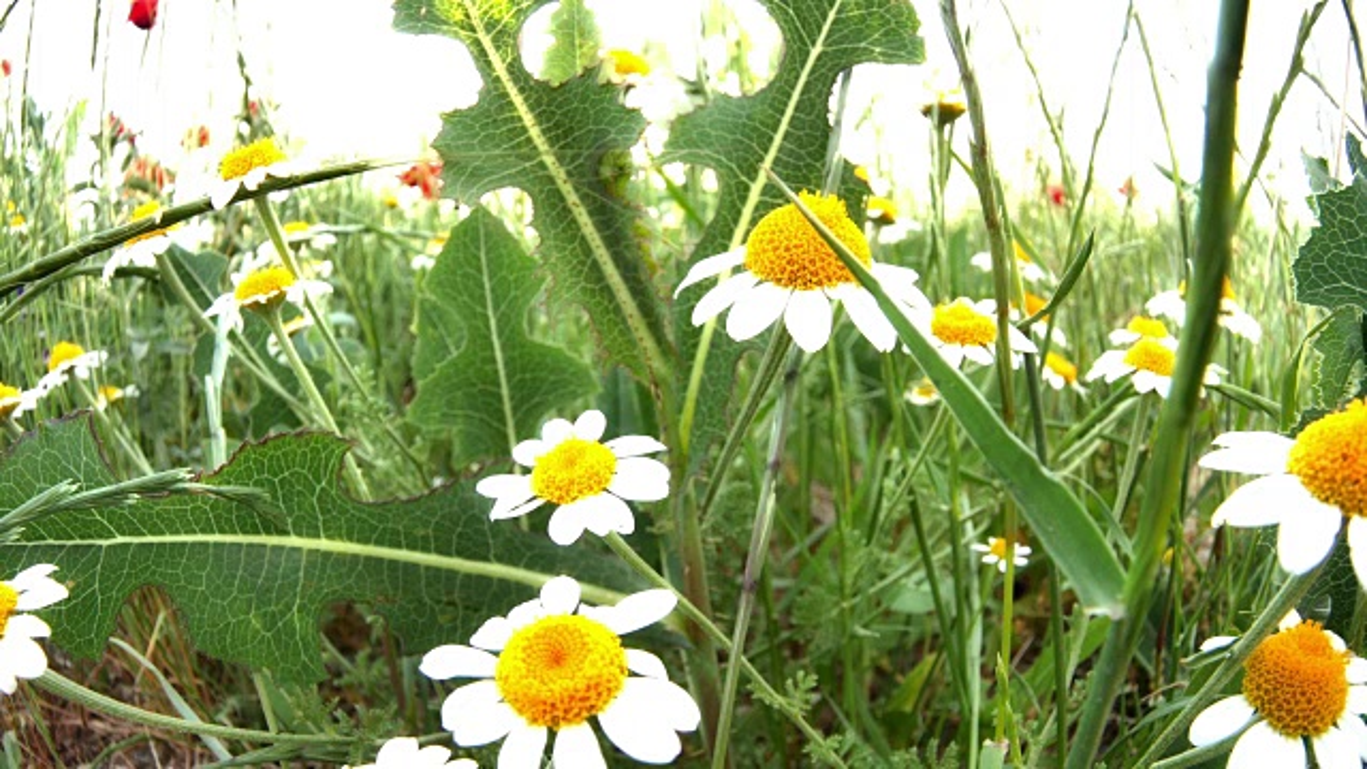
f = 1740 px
Check the length of the chamomile flower at x=802, y=280. (in mm) Estimated 24 mm.
Exceeds 11 mm in width: the green leaf at x=485, y=347? Yes or no? Yes
What's the actual width across the yellow flower disc at x=560, y=671, in mm? Something like 13 mm.
Of the green leaf at x=485, y=347 and the yellow flower disc at x=560, y=671, which is a longer way from the camera? The green leaf is further.
